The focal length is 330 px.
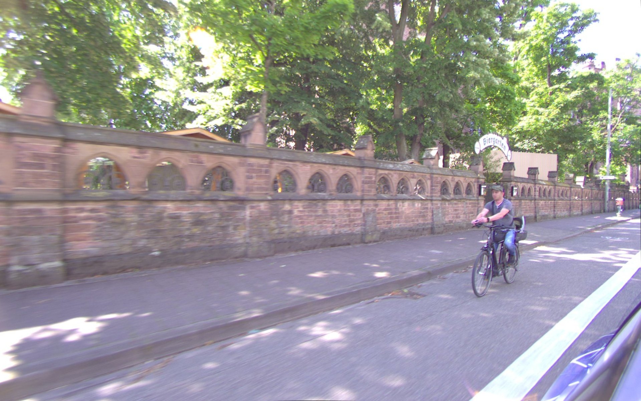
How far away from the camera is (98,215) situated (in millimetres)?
5087

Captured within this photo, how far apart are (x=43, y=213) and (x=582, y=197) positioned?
30371 mm

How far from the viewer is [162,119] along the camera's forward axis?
2558cm

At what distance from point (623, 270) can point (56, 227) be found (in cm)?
1022

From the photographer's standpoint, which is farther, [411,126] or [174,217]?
[411,126]

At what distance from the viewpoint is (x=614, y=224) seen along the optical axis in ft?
60.8

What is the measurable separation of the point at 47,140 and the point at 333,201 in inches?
222

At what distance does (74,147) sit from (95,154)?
0.27m

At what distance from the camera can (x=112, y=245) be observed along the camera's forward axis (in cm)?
523

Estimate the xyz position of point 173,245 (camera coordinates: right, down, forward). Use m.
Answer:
(-2.51, 0.82, 5.83)

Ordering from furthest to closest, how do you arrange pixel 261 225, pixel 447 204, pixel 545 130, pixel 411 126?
pixel 545 130
pixel 411 126
pixel 447 204
pixel 261 225

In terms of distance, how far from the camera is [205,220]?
619cm

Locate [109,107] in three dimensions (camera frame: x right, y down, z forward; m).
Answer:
(-5.15, -2.14, 8.25)

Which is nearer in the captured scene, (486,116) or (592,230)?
(592,230)

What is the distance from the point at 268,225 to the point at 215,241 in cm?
115

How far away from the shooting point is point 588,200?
25516 mm

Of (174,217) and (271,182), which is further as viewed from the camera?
(271,182)

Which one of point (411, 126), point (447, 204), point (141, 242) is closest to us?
point (141, 242)

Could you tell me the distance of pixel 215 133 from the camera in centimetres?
773

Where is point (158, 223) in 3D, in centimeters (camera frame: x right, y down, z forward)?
(-269, 43, 564)

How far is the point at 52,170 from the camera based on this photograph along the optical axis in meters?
4.69

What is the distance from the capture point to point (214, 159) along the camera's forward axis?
6.31 meters

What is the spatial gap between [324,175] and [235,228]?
9.03 feet
